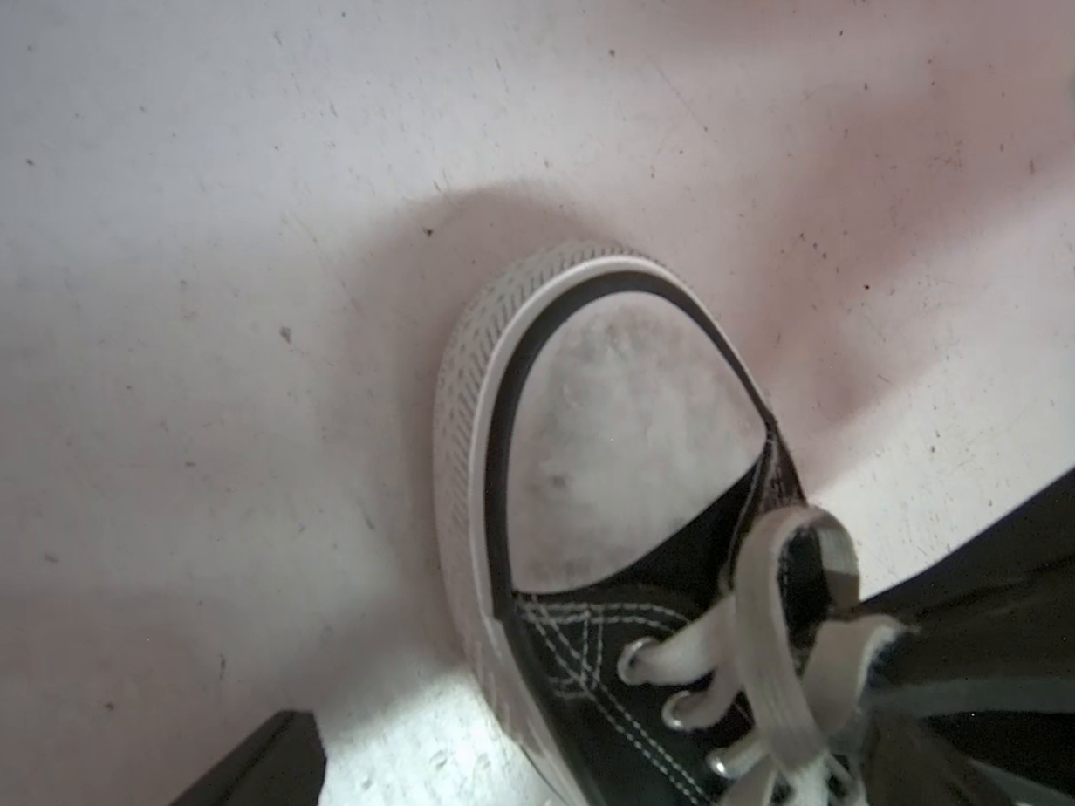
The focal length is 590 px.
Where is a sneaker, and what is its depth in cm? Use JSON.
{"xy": [652, 579], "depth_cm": 11.0}
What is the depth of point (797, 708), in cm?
11.5
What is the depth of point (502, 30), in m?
0.134
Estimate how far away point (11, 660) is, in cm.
9.3
